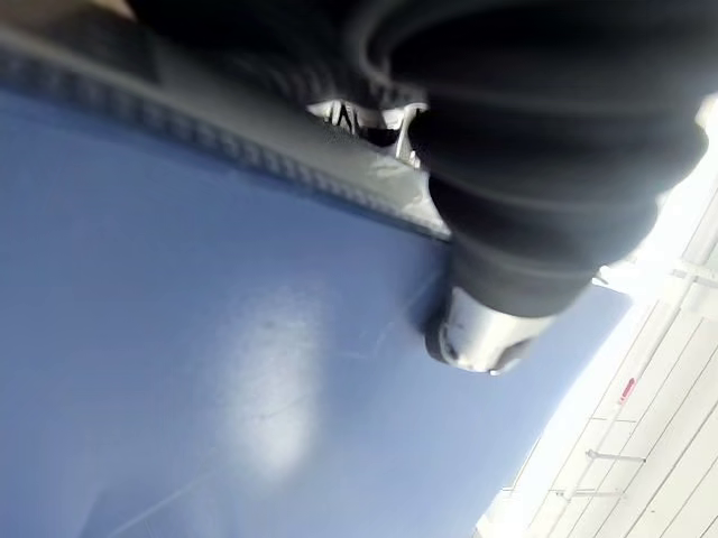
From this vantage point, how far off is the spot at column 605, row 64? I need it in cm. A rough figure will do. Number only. 4
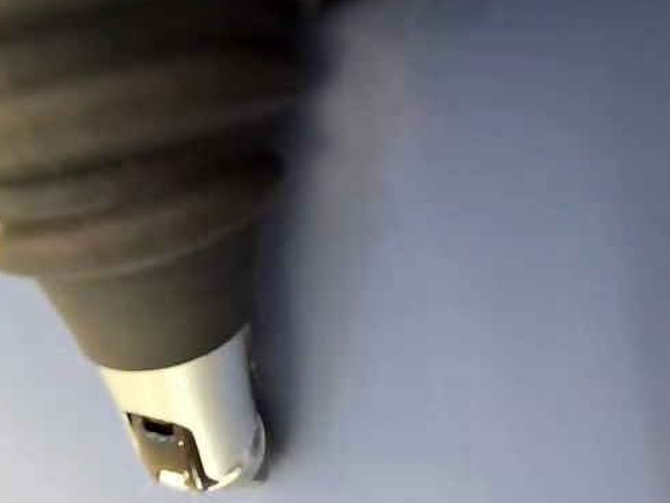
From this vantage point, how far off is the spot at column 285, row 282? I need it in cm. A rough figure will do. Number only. 8
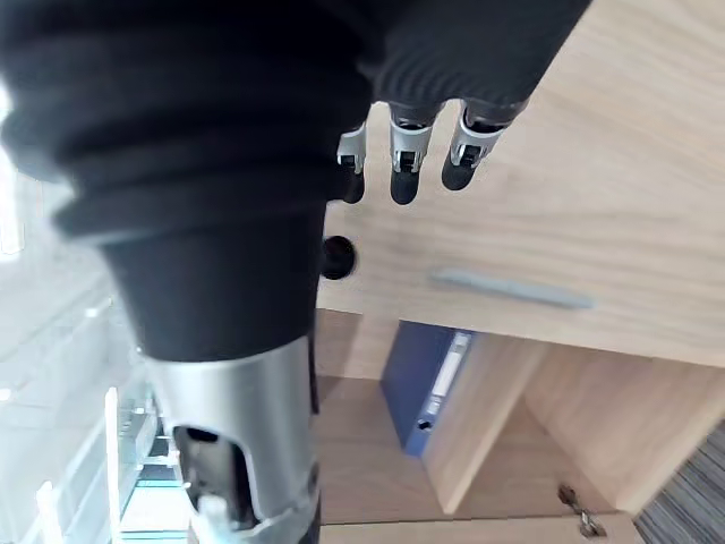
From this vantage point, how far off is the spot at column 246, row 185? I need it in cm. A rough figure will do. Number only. 5
